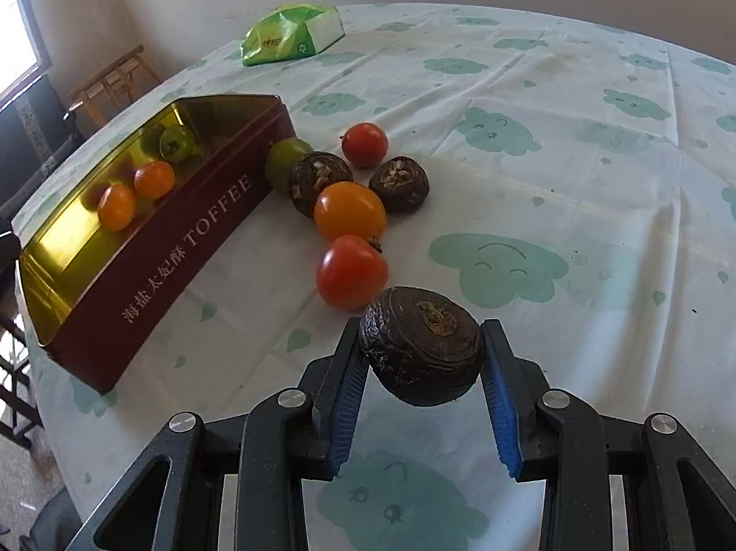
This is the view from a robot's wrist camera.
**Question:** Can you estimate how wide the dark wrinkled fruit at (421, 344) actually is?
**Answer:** approximately 1.5 inches

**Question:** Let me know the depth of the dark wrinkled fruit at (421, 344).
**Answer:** approximately 4.0 inches

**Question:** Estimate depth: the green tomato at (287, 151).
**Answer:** approximately 8.7 inches

